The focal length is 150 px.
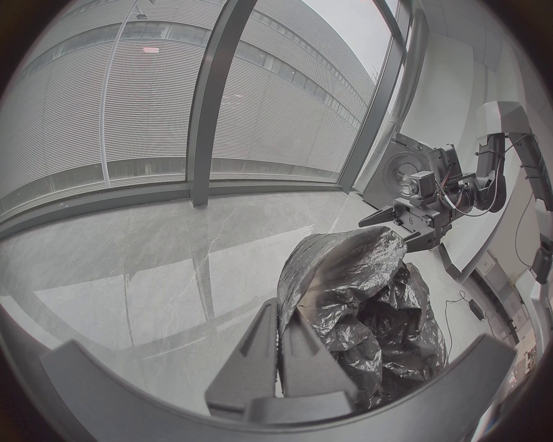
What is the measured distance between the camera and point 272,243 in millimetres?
543

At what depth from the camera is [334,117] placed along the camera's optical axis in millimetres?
930

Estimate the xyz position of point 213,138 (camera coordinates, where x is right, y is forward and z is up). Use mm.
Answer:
(-228, 474, 301)

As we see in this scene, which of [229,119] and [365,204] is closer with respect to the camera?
[229,119]

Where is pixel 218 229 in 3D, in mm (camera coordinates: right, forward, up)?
(-209, 517, -29)

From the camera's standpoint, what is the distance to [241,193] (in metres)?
0.799

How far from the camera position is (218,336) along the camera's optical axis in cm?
25.1

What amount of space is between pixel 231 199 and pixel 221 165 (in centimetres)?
18.4

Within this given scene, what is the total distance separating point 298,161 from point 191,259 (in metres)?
0.924

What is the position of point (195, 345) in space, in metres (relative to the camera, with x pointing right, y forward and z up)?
(-0.160, 0.219, -0.247)

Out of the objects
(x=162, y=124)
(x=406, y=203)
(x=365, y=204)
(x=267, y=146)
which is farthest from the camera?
(x=365, y=204)

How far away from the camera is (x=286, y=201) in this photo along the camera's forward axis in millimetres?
895

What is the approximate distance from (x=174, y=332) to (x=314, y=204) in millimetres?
949

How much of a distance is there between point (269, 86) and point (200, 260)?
79.8 centimetres

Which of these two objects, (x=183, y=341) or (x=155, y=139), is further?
(x=155, y=139)

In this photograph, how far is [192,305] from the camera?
284 mm

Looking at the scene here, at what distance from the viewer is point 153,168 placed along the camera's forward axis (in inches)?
19.95

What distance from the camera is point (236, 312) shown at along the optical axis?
30.7 cm

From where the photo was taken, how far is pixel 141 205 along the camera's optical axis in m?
0.485

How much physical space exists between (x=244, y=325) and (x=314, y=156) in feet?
3.747

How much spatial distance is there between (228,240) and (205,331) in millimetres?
293

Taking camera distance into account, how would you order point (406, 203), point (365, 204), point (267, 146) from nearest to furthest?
1. point (406, 203)
2. point (267, 146)
3. point (365, 204)

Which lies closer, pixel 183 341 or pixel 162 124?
pixel 183 341
